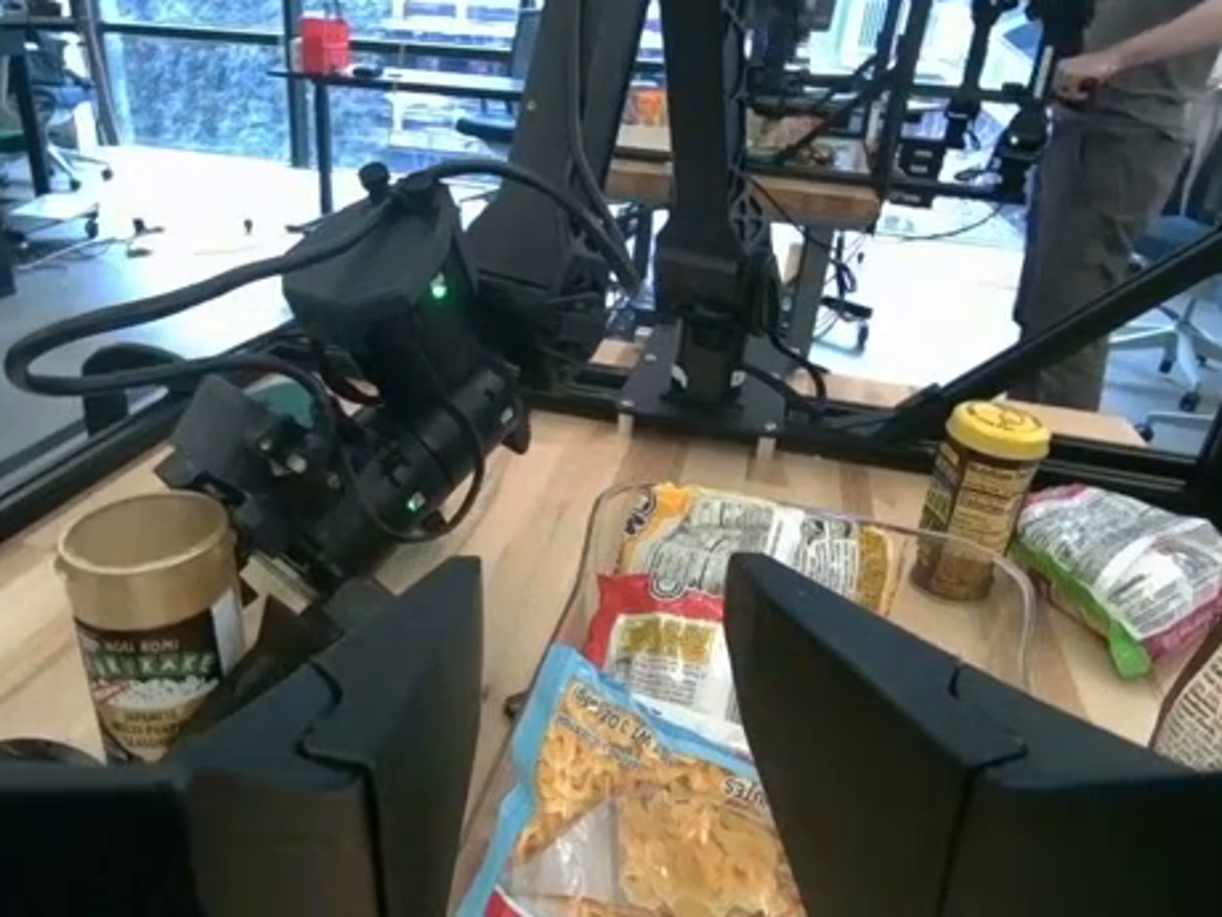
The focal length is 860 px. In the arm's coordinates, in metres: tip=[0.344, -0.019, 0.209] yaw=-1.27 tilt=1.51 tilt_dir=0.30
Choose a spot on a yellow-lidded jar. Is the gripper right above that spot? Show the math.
Yellow-lidded jar: at (997, 442)
Spot straight below the gripper: below the picture
Error right in the picture ≈ 0.236 m
Error up in the picture ≈ 0.323 m
Picture right, in the arm's axes = (cos(yaw), sin(yaw)) = (cos(-1.27), sin(-1.27)) = (0.296, -0.955)
Picture up, in the arm's axes = (-sin(yaw), cos(yaw)) = (0.955, 0.296)
Move = error right × picture right + error up × picture up = 0.236 × (0.296, -0.955) + 0.323 × (0.955, 0.296) = (0.378, -0.130) m
New position = tip + move = (0.344, -0.019) + (0.378, -0.130) = (0.722, -0.149) m
Distance to move = √(0.378² + (-0.130)²) = 0.400 m
Lined up (within 0.02 m)? 0.400 ≥ 0.02, so no
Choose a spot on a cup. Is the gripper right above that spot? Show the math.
Cup: at (128, 610)
Spot straight below the gripper: below the picture
Error right in the picture ≈ -0.142 m
Error up in the picture ≈ 0.148 m
Picture right, in the arm's axes = (cos(yaw), sin(yaw)) = (cos(-1.27), sin(-1.27)) = (0.296, -0.955)
Picture up, in the arm's axes = (-sin(yaw), cos(yaw)) = (0.955, 0.296)
Move = error right × picture right + error up × picture up = -0.142 × (0.296, -0.955) + 0.148 × (0.955, 0.296) = (0.099, 0.179) m
New position = tip + move = (0.344, -0.019) + (0.099, 0.179) = (0.443, 0.160) m
Distance to move = √(0.099² + 0.179²) = 0.205 m
Lined up (within 0.02 m)? 0.205 ≥ 0.02, so no
